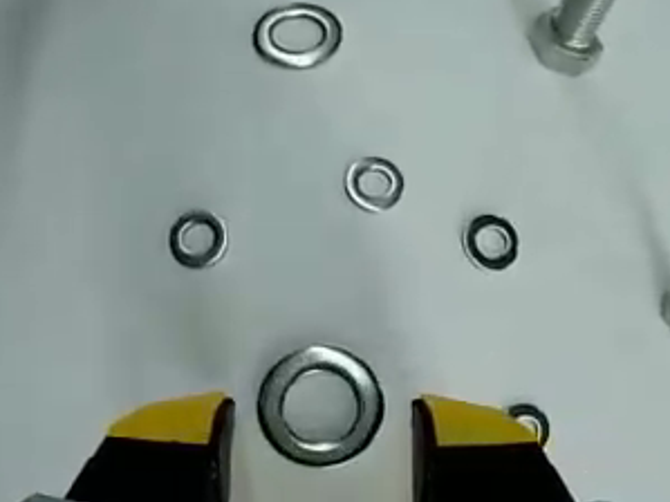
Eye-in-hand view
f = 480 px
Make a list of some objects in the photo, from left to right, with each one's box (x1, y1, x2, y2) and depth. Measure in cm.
silver metal washer: [168, 211, 229, 269]; 14.5 cm
silver metal washer: [253, 2, 343, 69]; 18.1 cm
silver metal washer: [258, 345, 385, 466]; 12.8 cm
silver metal washer: [345, 157, 403, 213]; 15.5 cm
silver metal washer: [462, 213, 520, 271]; 14.4 cm
silver metal washer: [506, 403, 551, 446]; 11.8 cm

